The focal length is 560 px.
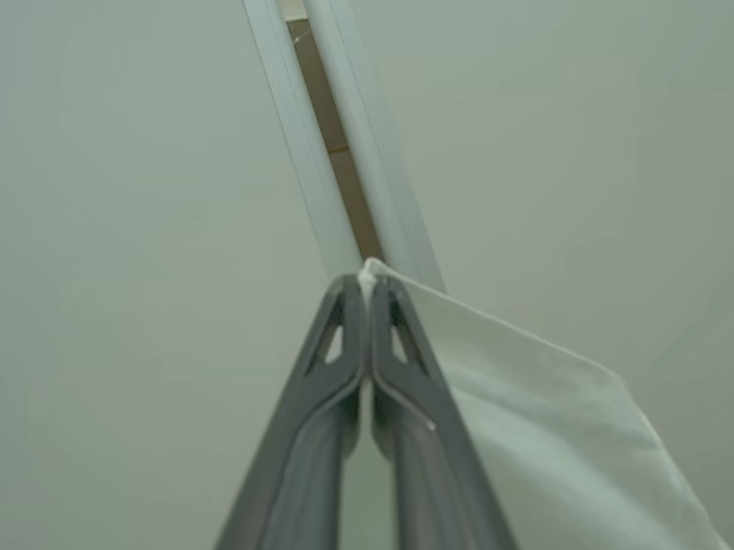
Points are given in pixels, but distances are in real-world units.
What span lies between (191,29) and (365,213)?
202mm

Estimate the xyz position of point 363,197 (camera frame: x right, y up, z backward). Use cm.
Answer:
(-0.3, 6.3, -44.3)

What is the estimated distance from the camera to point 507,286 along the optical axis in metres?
0.451

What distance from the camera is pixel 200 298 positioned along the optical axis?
1.275 feet

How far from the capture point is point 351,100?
45.1cm

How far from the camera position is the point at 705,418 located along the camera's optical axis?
477 millimetres

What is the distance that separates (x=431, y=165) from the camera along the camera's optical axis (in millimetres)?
456

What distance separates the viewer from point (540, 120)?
19.49 inches

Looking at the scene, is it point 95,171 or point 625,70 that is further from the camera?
point 625,70

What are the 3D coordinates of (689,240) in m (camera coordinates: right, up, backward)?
(0.297, 0.032, -0.513)

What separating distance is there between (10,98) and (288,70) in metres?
0.205

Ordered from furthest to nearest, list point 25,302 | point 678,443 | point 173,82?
point 678,443, point 173,82, point 25,302

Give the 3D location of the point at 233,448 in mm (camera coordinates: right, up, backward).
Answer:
(-91, -118, -375)

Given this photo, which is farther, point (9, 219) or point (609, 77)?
point (609, 77)

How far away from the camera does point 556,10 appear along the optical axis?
20.64 inches

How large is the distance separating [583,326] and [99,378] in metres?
0.372

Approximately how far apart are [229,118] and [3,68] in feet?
0.538

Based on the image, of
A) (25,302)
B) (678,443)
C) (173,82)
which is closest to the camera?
(25,302)

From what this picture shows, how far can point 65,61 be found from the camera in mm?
394

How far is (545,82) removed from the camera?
505 mm

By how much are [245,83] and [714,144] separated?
0.455m

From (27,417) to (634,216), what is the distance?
0.505 m

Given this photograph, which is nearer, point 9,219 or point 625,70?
point 9,219
